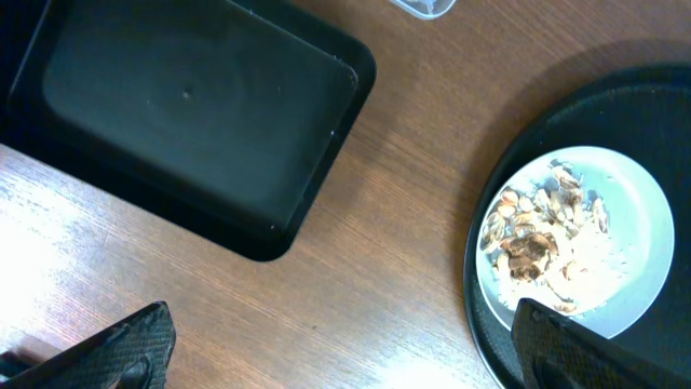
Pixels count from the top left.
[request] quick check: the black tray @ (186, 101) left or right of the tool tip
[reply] I'm going with left.
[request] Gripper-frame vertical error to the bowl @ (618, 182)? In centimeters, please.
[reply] It's 5.5 cm down.
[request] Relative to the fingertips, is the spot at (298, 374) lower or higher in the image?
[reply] In the image, the spot at (298, 374) appears lower than the fingertips.
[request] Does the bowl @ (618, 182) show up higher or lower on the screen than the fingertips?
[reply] The bowl @ (618, 182) is higher in the photo.
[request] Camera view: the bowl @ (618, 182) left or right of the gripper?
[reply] Easy: right.
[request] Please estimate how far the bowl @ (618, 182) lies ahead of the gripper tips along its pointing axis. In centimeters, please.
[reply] About 21.9 cm along the axis.
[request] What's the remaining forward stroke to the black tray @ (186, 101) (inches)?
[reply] Around 8.9 in to go.
